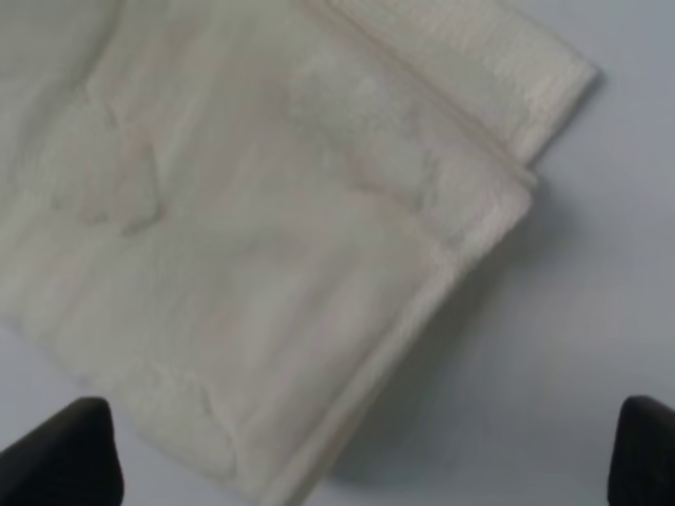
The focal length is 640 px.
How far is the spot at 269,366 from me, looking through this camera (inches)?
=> 6.5in
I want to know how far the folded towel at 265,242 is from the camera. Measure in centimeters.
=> 16.8cm
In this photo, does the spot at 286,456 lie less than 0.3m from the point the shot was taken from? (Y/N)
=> Y
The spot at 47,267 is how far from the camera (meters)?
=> 0.182m
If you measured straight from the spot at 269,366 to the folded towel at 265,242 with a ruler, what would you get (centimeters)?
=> 3.2cm
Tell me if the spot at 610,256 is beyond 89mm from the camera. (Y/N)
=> Y
